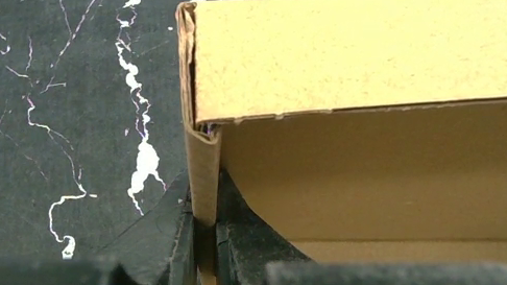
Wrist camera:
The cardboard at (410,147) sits 6.4 centimetres from the gripper's fingertips.
